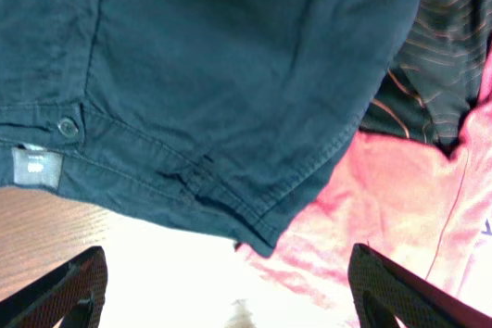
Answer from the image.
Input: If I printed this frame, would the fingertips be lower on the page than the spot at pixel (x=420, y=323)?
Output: No.
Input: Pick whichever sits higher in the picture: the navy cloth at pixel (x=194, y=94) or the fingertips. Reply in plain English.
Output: The navy cloth at pixel (x=194, y=94) is higher in the picture.
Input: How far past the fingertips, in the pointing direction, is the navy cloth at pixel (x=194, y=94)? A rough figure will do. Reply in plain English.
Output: The forward offset of the navy cloth at pixel (x=194, y=94) from the gripper's fingertips along the tool axis is 17 centimeters.
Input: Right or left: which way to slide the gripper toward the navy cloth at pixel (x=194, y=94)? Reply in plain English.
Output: Measured against the claw, the navy cloth at pixel (x=194, y=94) lies left.
